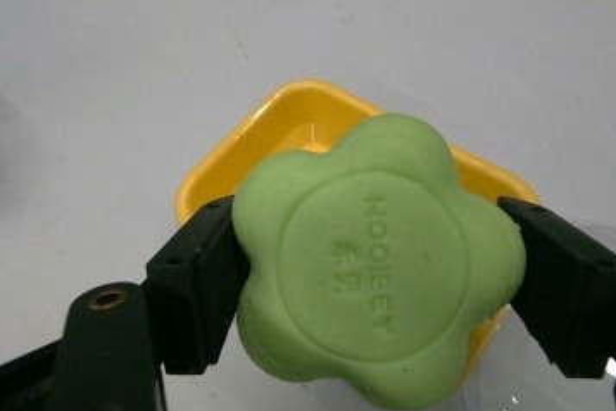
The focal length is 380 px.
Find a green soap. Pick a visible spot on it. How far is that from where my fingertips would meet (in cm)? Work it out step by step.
Where the fingertips would meet: at (367, 228), depth ≈ 11.2 cm
Green soap: at (387, 254), depth ≈ 6.7 cm
Ahead = object depth - fingertip depth = 6.7 - 11.2 = -4.5 cm
Right of the fingertips ≈ 0.0 cm
Down from the fingertips ≈ 0.2 cm
Straight-line distance = √(ahead² + right² + down²) = √((-4.5)² + 0.0² + 0.2²) = 4.5 cm
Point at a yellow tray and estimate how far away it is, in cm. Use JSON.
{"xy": [309, 113], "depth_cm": 18.5}
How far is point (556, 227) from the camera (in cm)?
8.0
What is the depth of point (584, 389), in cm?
13.6
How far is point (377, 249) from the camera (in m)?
0.067
